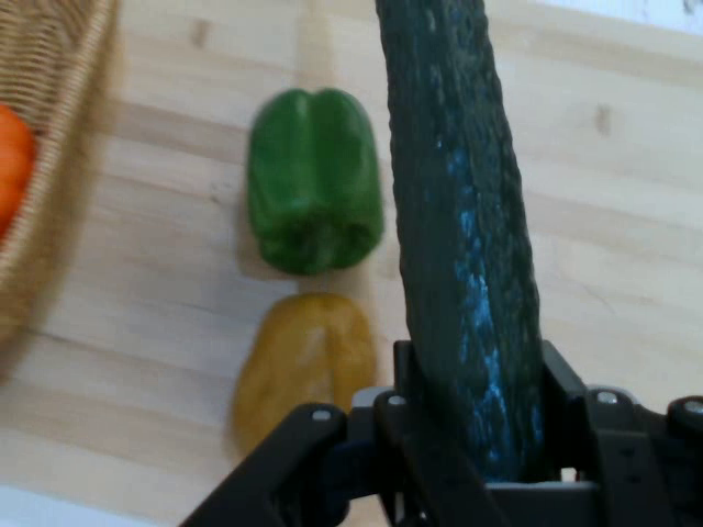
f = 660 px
Relative to the camera, is pixel (447, 327) nearer than the yellow-brown pepper located at (302, 362)? (yes/no)
=> Yes
Would you say the green bell pepper located at (314, 181) is behind pixel (544, 301), depth-wise, from the camera's view? (yes/no)
=> No
What's the length of the vector from the long dark green cucumber located at (462, 219) to the green bell pepper located at (314, 181)?
=> ~15.6cm
Less than 10cm from the camera: is that where the orange vegetable located at (10, 166) is? (yes/no)
=> No
distance from camera to the long dark green cucumber located at (462, 219)?
=> ~15.2cm
which is deeper pixel (327, 312) or pixel (646, 469)
=> Pixel (327, 312)
